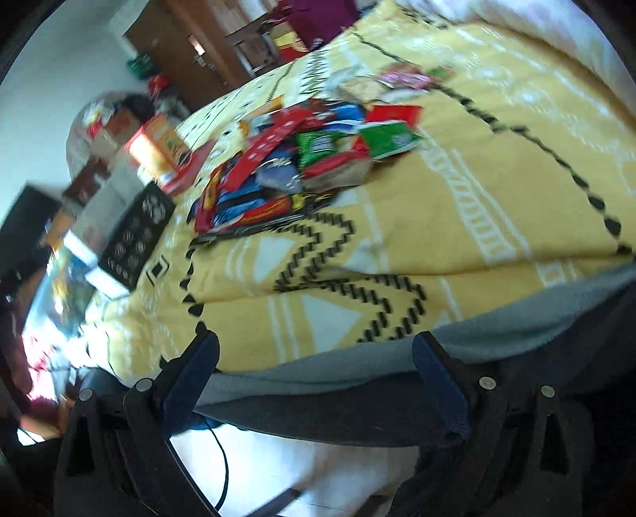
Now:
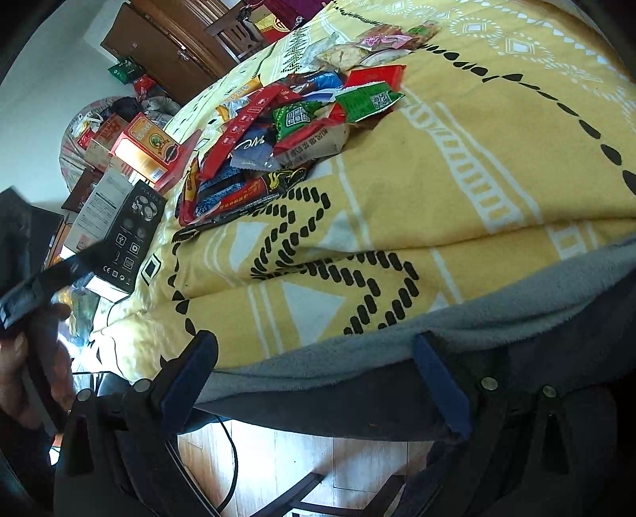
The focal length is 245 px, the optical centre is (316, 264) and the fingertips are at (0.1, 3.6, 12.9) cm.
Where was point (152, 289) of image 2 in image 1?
[157, 290]
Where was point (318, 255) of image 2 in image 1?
[340, 275]
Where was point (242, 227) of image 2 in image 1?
[267, 241]
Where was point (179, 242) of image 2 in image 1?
[194, 247]
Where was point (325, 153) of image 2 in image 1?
[349, 183]
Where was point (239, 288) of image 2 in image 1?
[258, 298]
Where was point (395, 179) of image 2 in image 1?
[412, 214]
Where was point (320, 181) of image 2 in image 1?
[345, 209]
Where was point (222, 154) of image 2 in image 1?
[248, 170]
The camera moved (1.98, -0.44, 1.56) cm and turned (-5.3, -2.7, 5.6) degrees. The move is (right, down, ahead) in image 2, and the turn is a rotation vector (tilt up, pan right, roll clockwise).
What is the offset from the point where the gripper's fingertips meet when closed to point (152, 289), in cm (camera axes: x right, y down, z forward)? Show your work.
Match in image 1: (157, 290)
Lens distortion: too large to triangulate
Depth by eye: about 23.8 cm
Right of the camera: about -19.3 cm
Down from the camera: about 2.9 cm
From the fingertips = (right, down, depth) - fingertips = (-19.3, 2.9, 23.8) - (0.1, 3.6, 12.9) = (-19.4, -0.7, 10.9) cm
Between the fingers? no
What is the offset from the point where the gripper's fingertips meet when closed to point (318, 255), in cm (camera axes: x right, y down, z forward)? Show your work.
Match in image 1: (340, 275)
Lens distortion: small
Corrected for the turn = (340, 275) rotated by (5.3, 2.7, -5.6) degrees = (352, 249)
Parallax in x = 352 - 318 = 34 px
Pixels from centre = 352 - 316 = 36 px
Depth = (focal length * move right - pixels from centre * move ahead) / parallax = (245 * 1.98 - 36 * 1.56) / 34 = (485.1 - 56.16) / 34 = 428.94 / 34 = 12.6 cm
Right of the camera = (x - centre x) * depth / focal length = (318 - 316) * 12.6 / 245 = 0.1 cm
Down from the camera = (y - centre y) * depth / focal length = (255 - 264) * 12.6 / 245 = -0.5 cm
From the fingertips = (right, down, depth) - fingertips = (0.1, -0.5, 12.6) - (0.1, 3.6, 12.9) = (0.0, -4.1, -0.3) cm
Between the fingers? no
